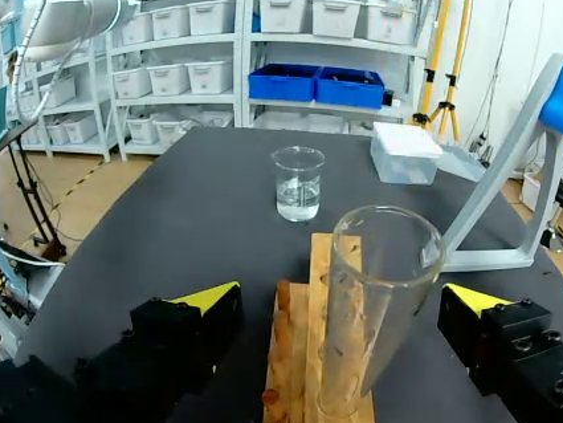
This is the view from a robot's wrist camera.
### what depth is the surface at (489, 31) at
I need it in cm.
145.7 centimetres.

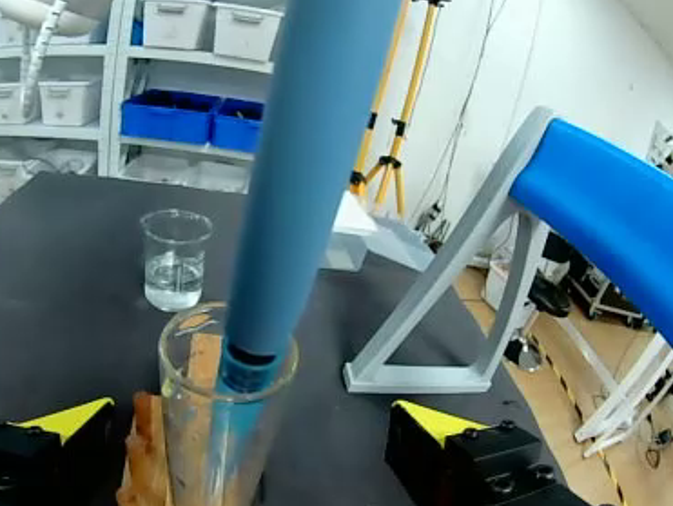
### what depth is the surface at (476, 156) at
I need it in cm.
257.5 centimetres.

